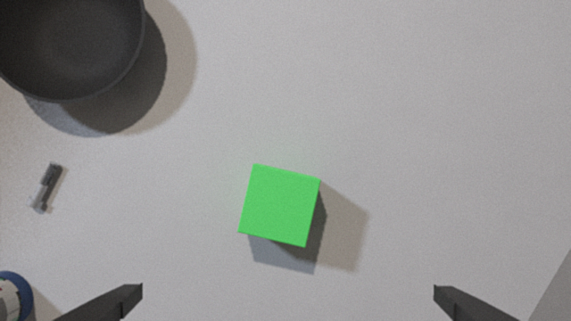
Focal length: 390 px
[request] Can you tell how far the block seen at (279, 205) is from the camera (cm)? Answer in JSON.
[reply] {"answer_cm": 29.2}
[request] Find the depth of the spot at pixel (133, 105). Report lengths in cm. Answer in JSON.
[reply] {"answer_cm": 34.4}
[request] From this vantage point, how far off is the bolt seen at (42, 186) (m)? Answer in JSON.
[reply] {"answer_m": 0.333}
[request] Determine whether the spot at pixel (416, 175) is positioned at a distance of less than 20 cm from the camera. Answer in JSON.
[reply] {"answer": false}
